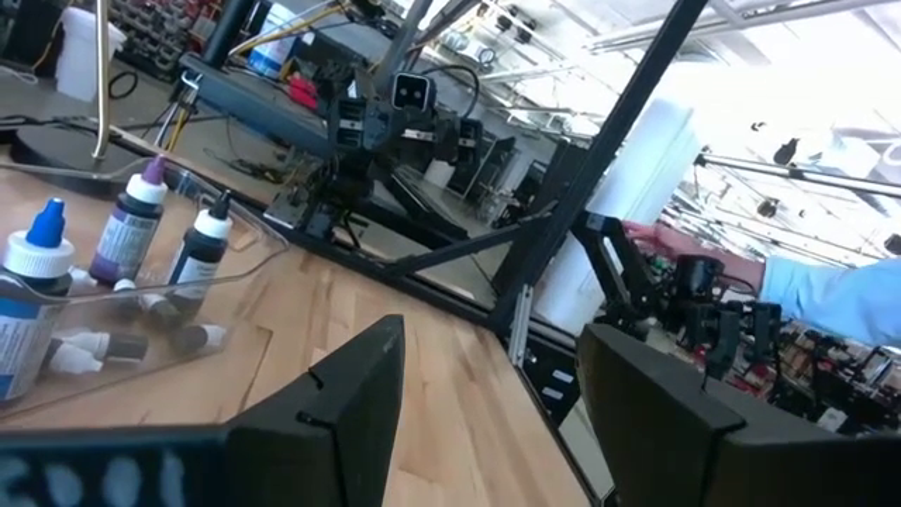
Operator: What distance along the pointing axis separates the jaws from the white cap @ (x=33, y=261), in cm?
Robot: 10.3 cm
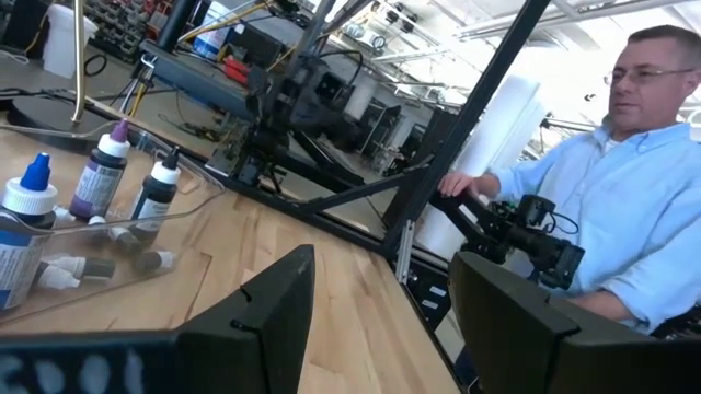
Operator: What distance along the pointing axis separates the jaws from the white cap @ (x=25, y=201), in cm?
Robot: 10.1 cm
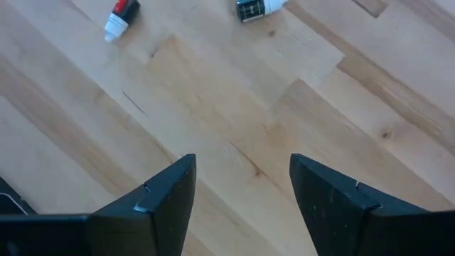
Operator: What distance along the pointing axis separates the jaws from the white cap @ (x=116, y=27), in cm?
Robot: 14.4 cm
